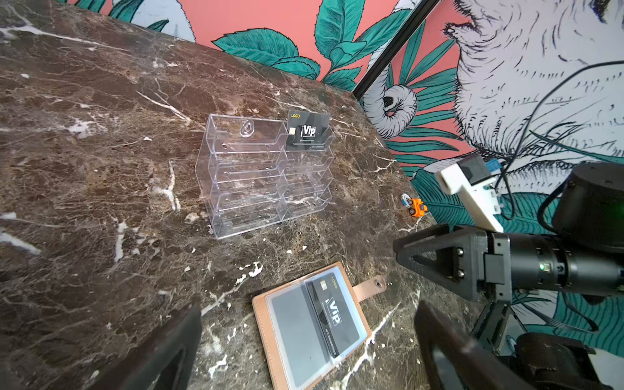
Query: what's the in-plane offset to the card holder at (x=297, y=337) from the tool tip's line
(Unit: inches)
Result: Move the gripper 0.4 in left and 6.8 in down.
